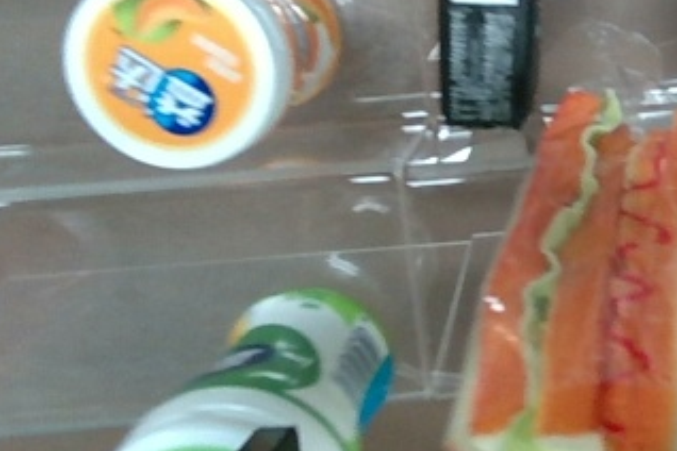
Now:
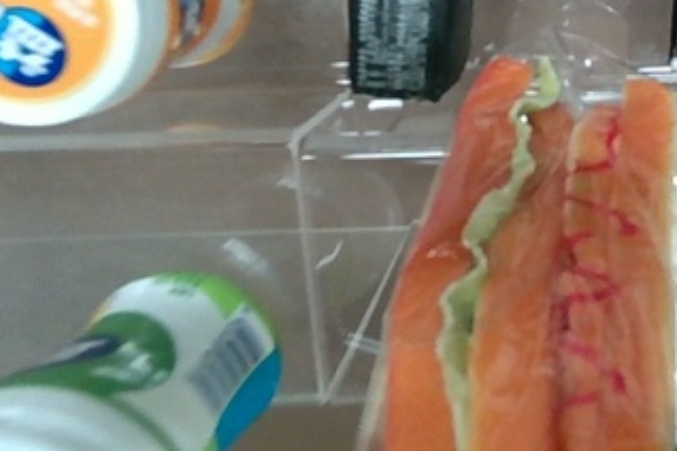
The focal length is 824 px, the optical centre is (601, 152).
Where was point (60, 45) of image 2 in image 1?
[210, 99]
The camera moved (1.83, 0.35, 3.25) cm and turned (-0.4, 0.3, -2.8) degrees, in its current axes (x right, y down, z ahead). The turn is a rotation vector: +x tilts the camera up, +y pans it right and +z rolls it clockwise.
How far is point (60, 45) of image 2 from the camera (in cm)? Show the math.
Match in image 1: (210, 99)
Lens distortion: small
Corrected for the turn = (210, 99) rotated by (0.4, -0.3, 2.8) degrees = (208, 74)
Shift in x = 208 − 60 = 148 px
Pixels from centre = 208 − 601 = -393 px
Depth = (focal length × move right − pixels from centre × move ahead) / shift = (824 × 1.83 − (-393) × 3.25) / 148 = (1507.92 − (-1277.25)) / 148 = 2785.17 / 148 = 18.8 cm
